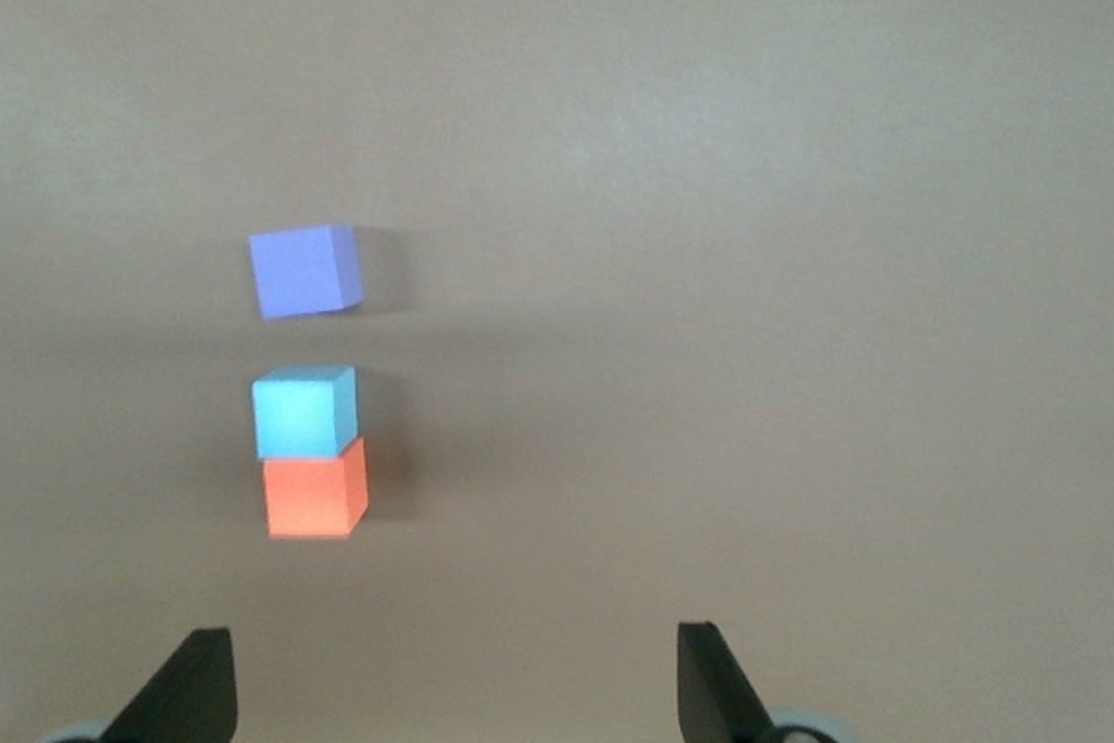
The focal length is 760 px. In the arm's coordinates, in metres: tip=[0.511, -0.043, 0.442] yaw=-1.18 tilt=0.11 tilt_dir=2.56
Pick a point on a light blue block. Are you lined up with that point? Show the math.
Light blue block: pixel (304, 403)
Going straight down, the gripper lands at: (537, 340)
Error right in the picture ≈ -0.170 m
Error up in the picture ≈ -0.037 m
Picture right, in the arm's axes = (cos(yaw), sin(yaw)) = (cos(-1.18), sin(-1.18)) = (0.381, -0.925)
Picture up, in the arm's axes = (-sin(yaw), cos(yaw)) = (0.925, 0.381)
Move = error right × picture right + error up × picture up = -0.170 × (0.381, -0.925) + (-0.037) × (0.925, 0.381) = (-0.099, 0.143) m
Target = tip + move = (0.511, -0.043) + (-0.099, 0.143) = (0.412, 0.100) m
Length of the move = √((-0.099)² + 0.143²) = 0.174 m
Lined up (within 0.02 m)? 0.174 ≥ 0.02, so no
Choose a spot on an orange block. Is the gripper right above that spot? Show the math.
Orange block: pixel (317, 496)
Going straight down, the gripper lands at: (537, 340)
Error right in the picture ≈ -0.164 m
Error up in the picture ≈ -0.110 m
Picture right, in the arm's axes = (cos(yaw), sin(yaw)) = (cos(-1.18), sin(-1.18)) = (0.381, -0.925)
Picture up, in the arm's axes = (-sin(yaw), cos(yaw)) = (0.925, 0.381)
Move = error right × picture right + error up × picture up = -0.164 × (0.381, -0.925) + (-0.110) × (0.925, 0.381) = (-0.164, 0.110) m
Target = tip + move = (0.511, -0.043) + (-0.164, 0.110) = (0.347, 0.067) m
Length of the move = √((-0.164)² + 0.110²) = 0.197 m
Lined up (within 0.02 m)? 0.197 ≥ 0.02, so no
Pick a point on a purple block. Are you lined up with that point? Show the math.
Purple block: pixel (304, 267)
Going straight down, the gripper lands at: (537, 340)
Error right in the picture ≈ -0.162 m
Error up in the picture ≈ 0.063 m
Picture right, in the arm's axes = (cos(yaw), sin(yaw)) = (cos(-1.18), sin(-1.18)) = (0.381, -0.925)
Picture up, in the arm's axes = (-sin(yaw), cos(yaw)) = (0.925, 0.381)
Move = error right × picture right + error up × picture up = -0.162 × (0.381, -0.925) + 0.063 × (0.925, 0.381) = (-0.003, 0.174) m
Target = tip + move = (0.511, -0.043) + (-0.003, 0.174) = (0.508, 0.131) m
Length of the move = √((-0.003)² + 0.174²) = 0.174 m
Lined up (within 0.02 m)? 0.174 ≥ 0.02, so no
